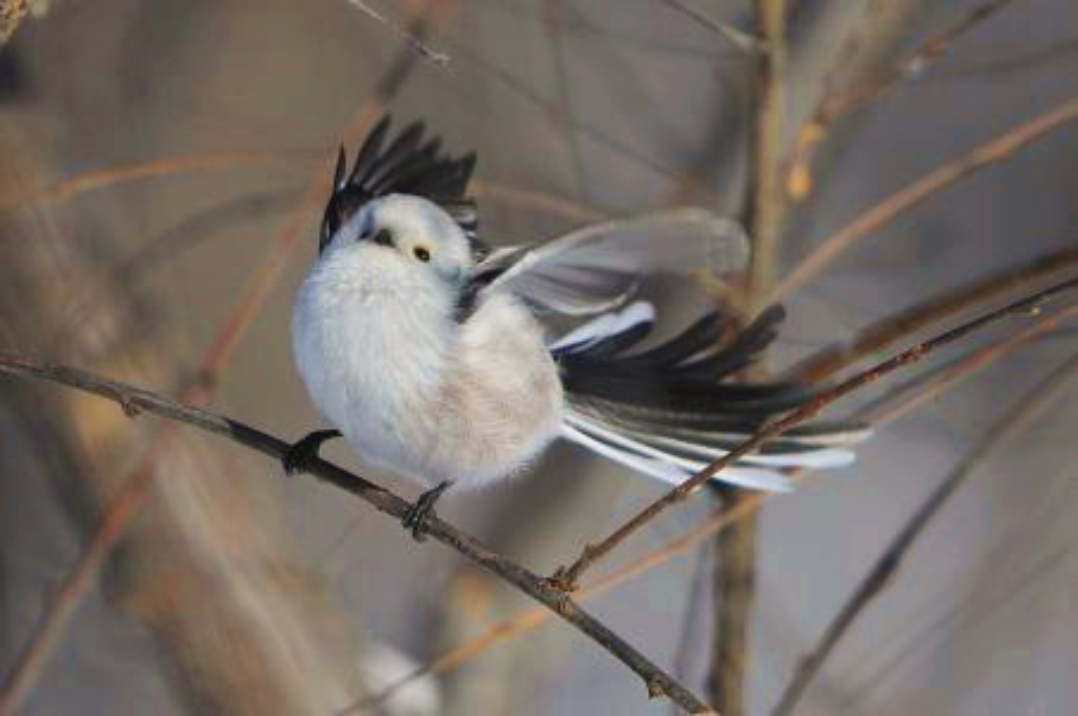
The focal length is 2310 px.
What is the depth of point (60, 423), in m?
0.54
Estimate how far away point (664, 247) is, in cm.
38.6
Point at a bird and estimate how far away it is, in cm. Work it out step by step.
Pixel: (497, 349)
Edges: (306, 282), (864, 430)
Apparent span = √((864 − 306)² + (430 − 282)²) = 577 px
Actual span ≈ 10.3 cm
Depth = focal length × actual span / apparent span = 2310 × 10.3 / 577 = 41.2 cm
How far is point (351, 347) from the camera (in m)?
0.40
